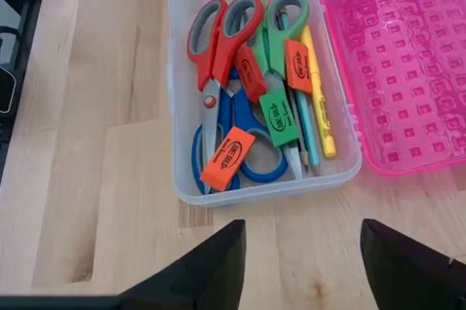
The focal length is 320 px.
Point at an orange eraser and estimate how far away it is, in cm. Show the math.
Position in the image: (230, 155)
Opposite edges: (210, 185), (245, 131)
Size in the image = √((245 − 210)² + (185 − 131)²) = 64 px
Physical size ≈ 4.9 cm
Distance from the camera = focal length × physical size ÷ size in the image = 320 × 4.9 ÷ 64 = 24.5 cm
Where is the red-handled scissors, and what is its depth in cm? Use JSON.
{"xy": [213, 58], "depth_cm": 27.4}
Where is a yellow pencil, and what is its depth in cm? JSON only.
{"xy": [328, 142], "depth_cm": 24.4}
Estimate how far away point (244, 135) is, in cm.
23.9
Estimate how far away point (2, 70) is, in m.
0.28
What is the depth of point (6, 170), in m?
0.27
